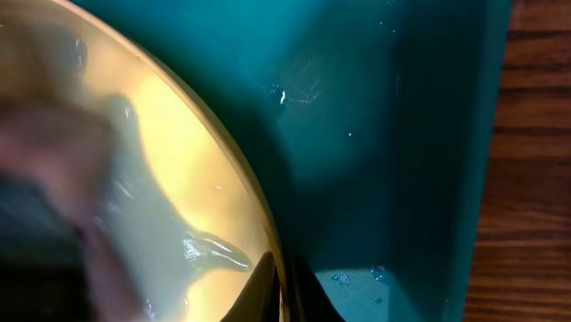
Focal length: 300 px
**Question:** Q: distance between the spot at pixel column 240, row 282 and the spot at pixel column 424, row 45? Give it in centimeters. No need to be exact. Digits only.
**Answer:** 9

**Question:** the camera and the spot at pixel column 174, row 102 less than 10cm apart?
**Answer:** Yes

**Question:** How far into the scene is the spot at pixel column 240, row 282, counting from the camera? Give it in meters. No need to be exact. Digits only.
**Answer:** 0.10

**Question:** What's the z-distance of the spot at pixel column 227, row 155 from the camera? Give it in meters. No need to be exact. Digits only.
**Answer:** 0.09

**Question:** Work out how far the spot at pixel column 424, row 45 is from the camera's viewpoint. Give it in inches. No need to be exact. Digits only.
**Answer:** 3

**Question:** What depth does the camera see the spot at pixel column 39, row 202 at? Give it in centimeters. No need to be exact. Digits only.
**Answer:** 11

